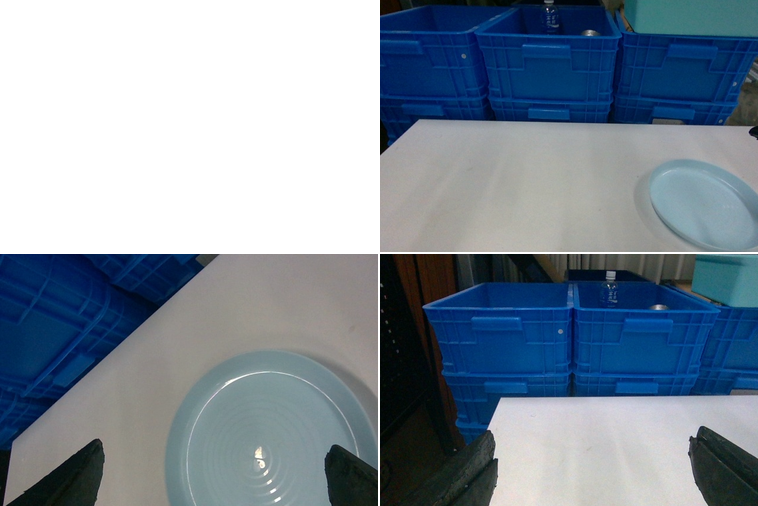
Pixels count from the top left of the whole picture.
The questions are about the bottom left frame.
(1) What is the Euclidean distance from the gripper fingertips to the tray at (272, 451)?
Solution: around 14.1 centimeters
